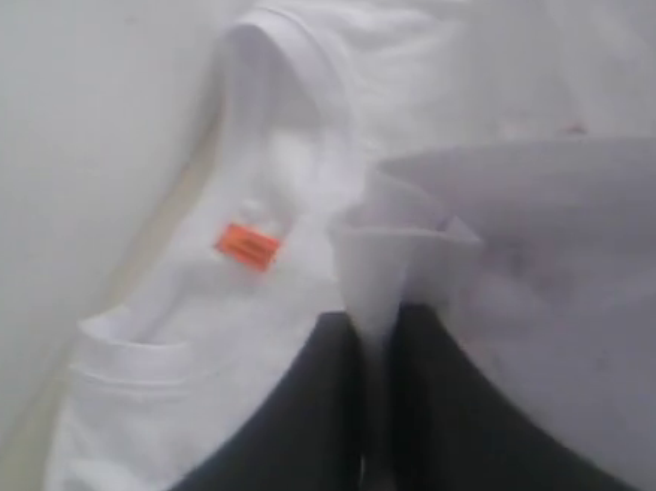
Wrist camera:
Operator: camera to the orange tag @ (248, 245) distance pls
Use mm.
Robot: The camera is 343mm from the orange tag @ (248, 245).
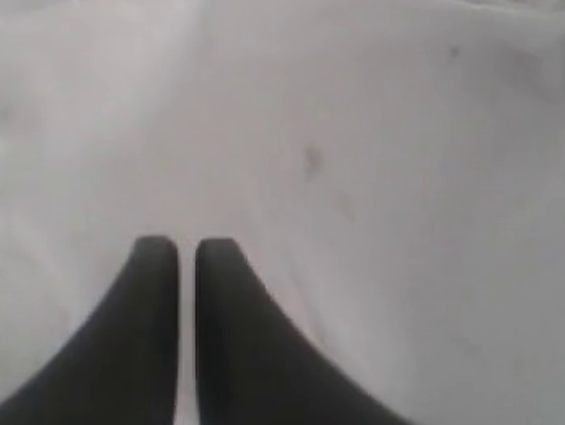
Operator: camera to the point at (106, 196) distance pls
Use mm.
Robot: The camera is 195mm from the point at (106, 196).
